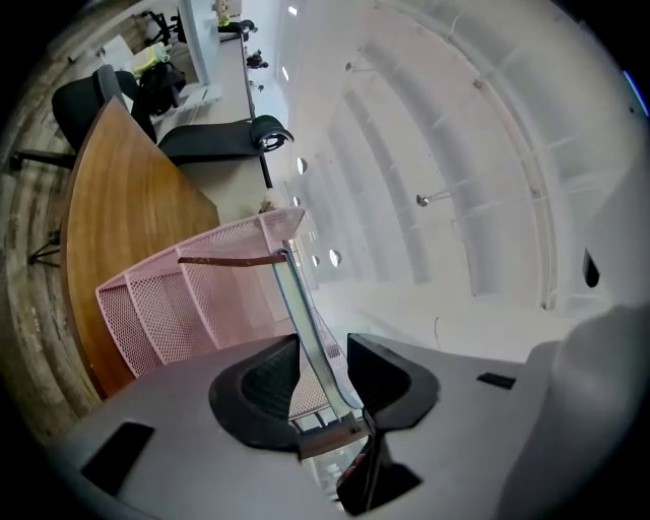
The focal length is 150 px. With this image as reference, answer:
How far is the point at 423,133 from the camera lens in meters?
1.90
